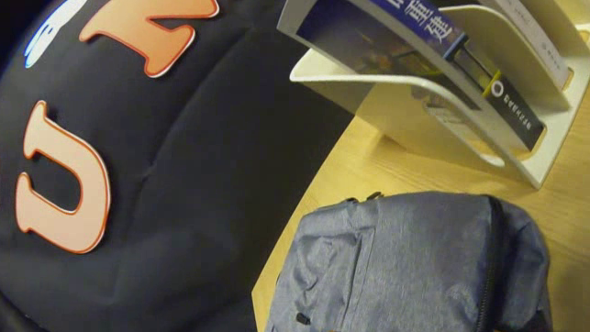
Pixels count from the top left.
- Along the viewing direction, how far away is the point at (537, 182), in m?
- approximately 0.17 meters
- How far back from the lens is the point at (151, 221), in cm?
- approximately 55 centimeters
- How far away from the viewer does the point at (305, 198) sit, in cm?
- approximately 63 centimeters
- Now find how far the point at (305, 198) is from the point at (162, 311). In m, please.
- approximately 0.46 meters
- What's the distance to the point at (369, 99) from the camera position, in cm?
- approximately 24 centimeters
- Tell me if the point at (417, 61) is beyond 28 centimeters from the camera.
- no
